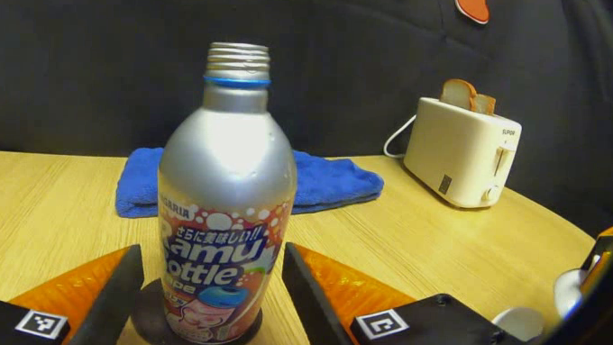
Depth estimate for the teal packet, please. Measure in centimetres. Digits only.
Not in this picture.
Point to a dark round coaster, then give the depth in centimetres.
<151, 330>, 13.7 centimeters
Along the viewing direction, how far away is the folded blue towel at pixel <333, 181> in centimetres? Digits only.
38.0
